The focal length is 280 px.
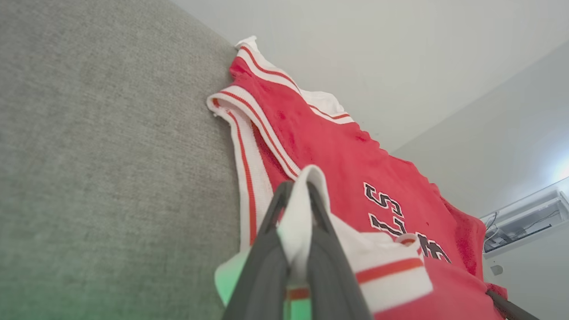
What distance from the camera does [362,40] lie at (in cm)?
45.0

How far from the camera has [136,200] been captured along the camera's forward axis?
0.335 feet

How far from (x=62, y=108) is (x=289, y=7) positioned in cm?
36.8

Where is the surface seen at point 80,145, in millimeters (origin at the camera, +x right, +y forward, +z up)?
(-71, 99, 5)

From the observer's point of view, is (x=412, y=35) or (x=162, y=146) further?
(x=412, y=35)

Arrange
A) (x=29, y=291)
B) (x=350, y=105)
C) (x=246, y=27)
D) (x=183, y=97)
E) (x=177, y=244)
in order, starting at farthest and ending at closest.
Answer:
(x=350, y=105) → (x=246, y=27) → (x=183, y=97) → (x=177, y=244) → (x=29, y=291)

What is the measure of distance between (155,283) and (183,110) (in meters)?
0.08

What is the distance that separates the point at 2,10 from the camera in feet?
0.34

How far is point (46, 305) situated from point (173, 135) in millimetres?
74

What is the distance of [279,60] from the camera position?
461 millimetres

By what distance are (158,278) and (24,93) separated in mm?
78

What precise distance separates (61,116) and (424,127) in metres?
0.72

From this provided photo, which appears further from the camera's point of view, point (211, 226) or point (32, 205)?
point (211, 226)

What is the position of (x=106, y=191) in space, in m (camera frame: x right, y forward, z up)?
(-0.060, 0.097, -0.011)

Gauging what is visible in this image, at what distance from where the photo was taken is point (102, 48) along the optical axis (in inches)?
5.02

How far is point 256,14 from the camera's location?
1.298 ft

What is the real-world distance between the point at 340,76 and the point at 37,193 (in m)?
0.49

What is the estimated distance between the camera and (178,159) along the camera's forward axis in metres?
0.12

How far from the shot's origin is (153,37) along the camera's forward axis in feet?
0.51

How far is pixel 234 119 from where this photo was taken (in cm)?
16.0

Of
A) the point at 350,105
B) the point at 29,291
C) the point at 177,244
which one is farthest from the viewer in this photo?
the point at 350,105

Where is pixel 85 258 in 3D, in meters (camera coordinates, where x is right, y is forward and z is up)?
(-0.058, 0.084, -0.029)

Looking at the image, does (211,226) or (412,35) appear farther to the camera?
(412,35)
